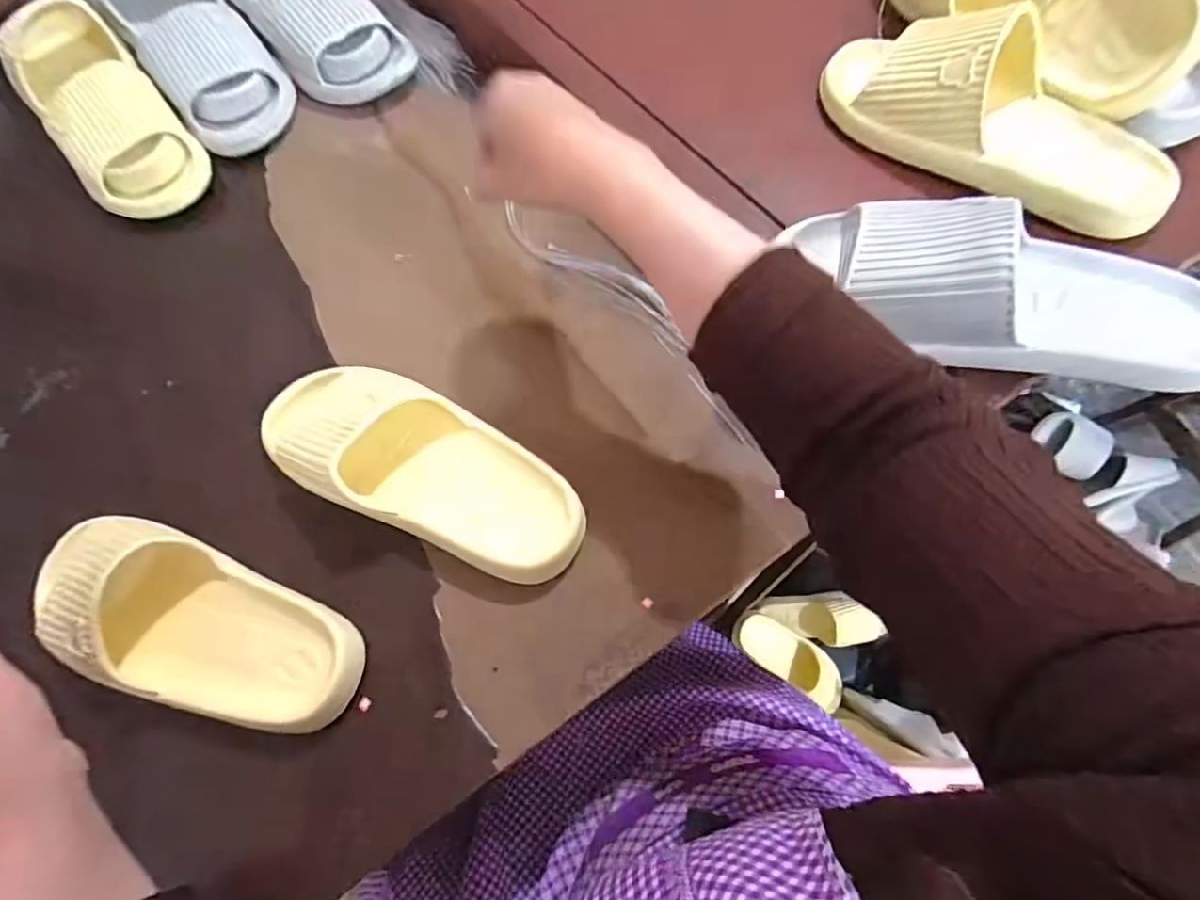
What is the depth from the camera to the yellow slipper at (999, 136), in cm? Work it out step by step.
Edge pixels: (833, 52), (1181, 191)
Physical span across the line of sight ≈ 26.2 cm
Span in the image = √((1181 - 833)² + (191 - 52)²) = 375 px
Focal length ≈ 570 px
Distance = focal length · physical span / span in the image = 570 · 26.2 / 375 = 39.8 cm
